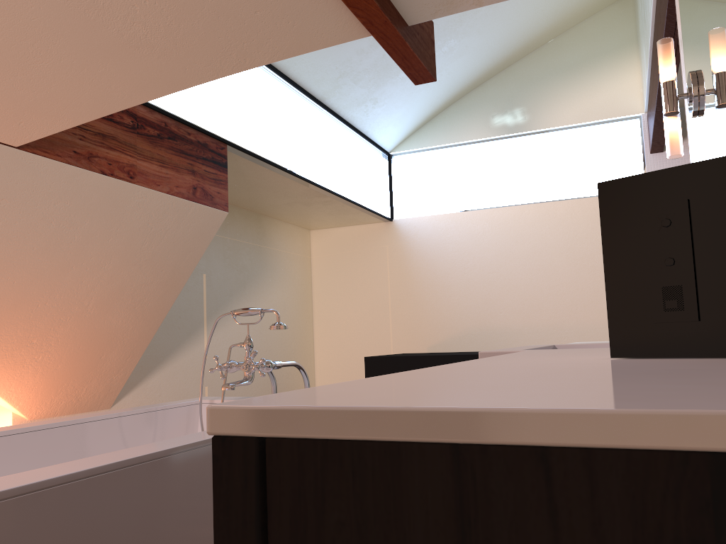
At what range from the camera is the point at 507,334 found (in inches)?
197

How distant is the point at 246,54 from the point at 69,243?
1.03 m

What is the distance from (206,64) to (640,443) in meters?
2.29

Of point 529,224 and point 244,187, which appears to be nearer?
point 244,187

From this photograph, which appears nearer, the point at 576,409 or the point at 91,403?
the point at 576,409

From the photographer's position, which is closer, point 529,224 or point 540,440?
point 540,440

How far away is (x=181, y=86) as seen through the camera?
2.24 m

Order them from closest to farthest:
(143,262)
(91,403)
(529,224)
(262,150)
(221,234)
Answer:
(143,262), (91,403), (262,150), (221,234), (529,224)

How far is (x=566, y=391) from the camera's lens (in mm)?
253

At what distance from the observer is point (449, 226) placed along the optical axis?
5.25 meters

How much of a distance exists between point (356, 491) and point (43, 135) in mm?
2257

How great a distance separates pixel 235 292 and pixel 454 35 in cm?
241

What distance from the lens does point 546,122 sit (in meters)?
5.03

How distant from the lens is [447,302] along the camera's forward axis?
5211mm

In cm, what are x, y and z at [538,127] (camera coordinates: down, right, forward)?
(-137, 141, 505)

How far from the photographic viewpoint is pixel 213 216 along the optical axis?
3120mm

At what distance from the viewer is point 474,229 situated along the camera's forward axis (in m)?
5.17

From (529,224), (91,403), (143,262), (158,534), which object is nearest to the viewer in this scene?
(158,534)

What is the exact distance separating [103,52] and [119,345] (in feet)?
5.30

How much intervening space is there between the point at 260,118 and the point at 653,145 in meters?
2.80

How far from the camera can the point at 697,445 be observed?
18 cm

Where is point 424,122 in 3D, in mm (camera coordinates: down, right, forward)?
(-1501, 526, 5387)

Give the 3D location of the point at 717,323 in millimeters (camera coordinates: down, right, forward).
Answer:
(21, 282, 499)
